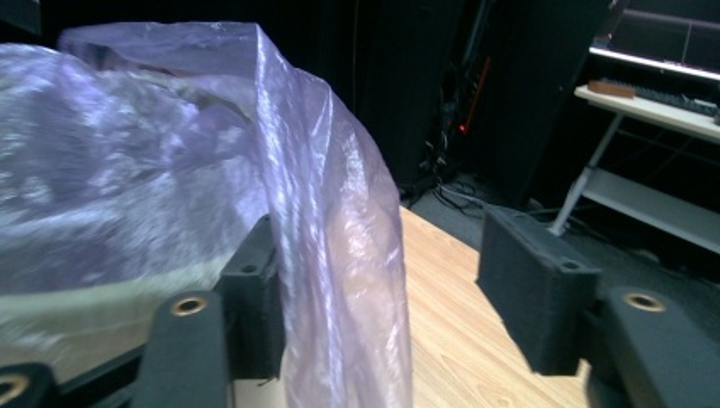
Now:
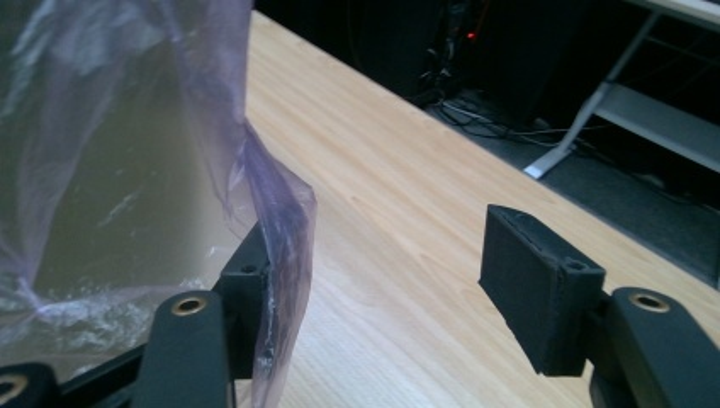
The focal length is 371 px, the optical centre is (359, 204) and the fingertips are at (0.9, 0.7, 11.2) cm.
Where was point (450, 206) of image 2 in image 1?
[461, 310]
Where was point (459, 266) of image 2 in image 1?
[473, 364]
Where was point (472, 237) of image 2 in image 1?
[482, 337]
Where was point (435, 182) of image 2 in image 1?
[447, 289]
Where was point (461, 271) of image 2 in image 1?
[474, 368]
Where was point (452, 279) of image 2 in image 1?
[469, 376]
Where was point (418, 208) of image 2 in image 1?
[435, 313]
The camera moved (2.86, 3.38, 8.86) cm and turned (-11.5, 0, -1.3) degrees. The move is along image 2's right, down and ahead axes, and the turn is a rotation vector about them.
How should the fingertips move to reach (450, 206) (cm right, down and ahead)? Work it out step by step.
In image 1: (461, 310)
Lens distortion: small
Without the rotation = (461, 310) rotated by (11.5, 0, 1.3) degrees = (456, 235)
Parallax in y = 235 - 206 = 29 px
Pixels from centre = 235 - 204 = 31 px
Depth = (focal length · move down - pixels from centre · move ahead) / parallax = (371 · 3.38 - 31 · 8.86) / 29 = (1253.98 - 274.66) / 29 = 979.32 / 29 = 33.8 cm
Right of the camera = (x - centre x) · depth / focal length = (450 - 359) · 33.8 / 371 = 8.3 cm
Down from the camera = (y - centre y) · depth / focal length = (206 - 204) · 33.8 / 371 = 0.2 cm
From the fingertips = (right, down, depth) - fingertips = (8.3, 0.2, 33.8) - (0.9, 0.7, 11.2) = (7.4, -0.5, 22.6) cm
If I closed now, would that point be between the fingertips? no
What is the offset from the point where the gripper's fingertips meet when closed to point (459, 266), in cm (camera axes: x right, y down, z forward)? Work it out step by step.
In image 1: (473, 364)
Lens distortion: small, but there's too little parallax to triangulate reliably
Estimated depth ≈ 27.8 cm
Right of the camera = (x - centre x) · depth / focal length = (459 - 359) · 27.8 / 371 = 7.5 cm
Down from the camera = (y - centre y) · depth / focal length = (266 - 204) · 27.8 / 371 = 4.6 cm
From the fingertips = (right, down, depth) - fingertips = (7.5, 4.6, 27.8) - (0.9, 0.7, 11.2) = (6.6, 3.9, 16.6) cm
If I closed now, would that point be between the fingertips? no
